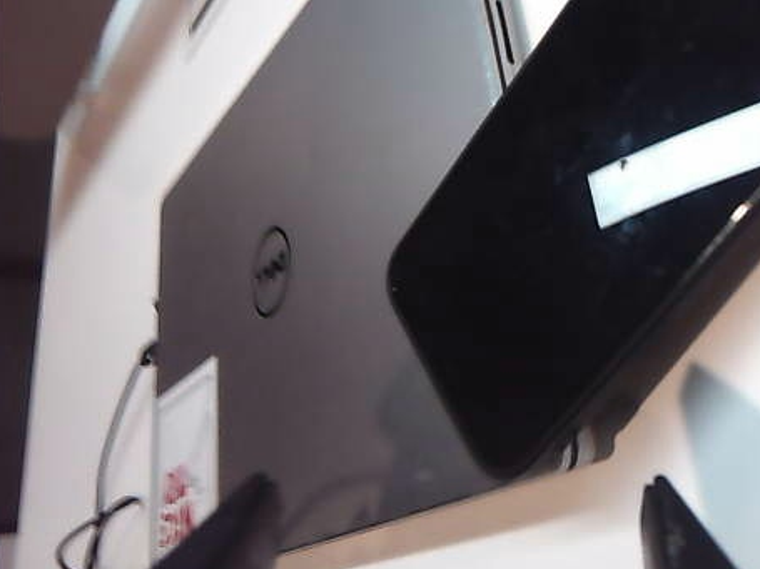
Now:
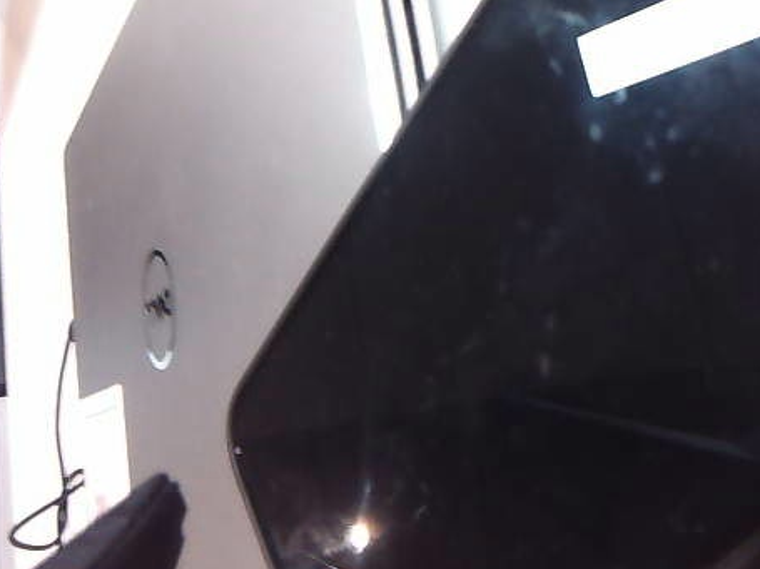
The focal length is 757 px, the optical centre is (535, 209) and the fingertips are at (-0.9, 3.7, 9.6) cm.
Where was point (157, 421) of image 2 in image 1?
[258, 363]
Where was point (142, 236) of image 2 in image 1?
[259, 223]
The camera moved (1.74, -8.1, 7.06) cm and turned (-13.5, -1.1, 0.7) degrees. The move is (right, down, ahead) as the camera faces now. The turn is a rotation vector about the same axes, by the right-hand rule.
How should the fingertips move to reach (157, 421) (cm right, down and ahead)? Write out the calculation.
In image 1: (258, 363)
Lens distortion: small
Corrected for the turn = (258, 363) rotated by (13.5, 1.1, -0.7) degrees = (281, 185)
Parallax in y = 185 - 421 = -236 px
Pixels from centre = 185 - 209 = -24 px
Depth = (focal length · move down - pixels from centre · move ahead) / parallax = (757 · (-8.1) - (-24) · 7.06) / (-236) = (-6131.7 - (-169.44)) / (-236) = -5962.26 / (-236) = 25.3 cm
Right of the camera ≈ -12.5 cm
Down from the camera ≈ 7.0 cm
From the fingertips = (right, down, depth) - fingertips = (-12.5, 7.0, 25.3) - (-0.9, 3.7, 9.6) = (-11.6, 3.3, 15.7) cm
Is that point where the fingertips would close? no
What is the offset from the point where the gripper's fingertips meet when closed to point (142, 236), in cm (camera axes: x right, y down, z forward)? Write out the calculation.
In image 1: (259, 223)
Lens distortion: small
Corrected for the turn = (259, 223) rotated by (13.5, 1.1, -0.7) degrees = (268, 46)
Parallax in y = 46 - 236 = -190 px
Pixels from centre = 46 - 209 = -163 px
Depth = (focal length · move down - pixels from centre · move ahead) / parallax = (757 · (-8.1) - (-163) · 7.06) / (-190) = (-6131.7 - (-1150.78)) / (-190) = -4980.92 / (-190) = 26.2 cm
Right of the camera = (x - centre x) · depth / focal length = (142 - 535) · 26.2 / 757 = -13.6 cm
Down from the camera = (y - centre y) · depth / focal length = (236 - 209) · 26.2 / 757 = 0.9 cm
From the fingertips = (right, down, depth) - fingertips = (-13.6, 0.9, 26.2) - (-0.9, 3.7, 9.6) = (-12.7, -2.8, 16.6) cm
Is that point where the fingertips would close? no
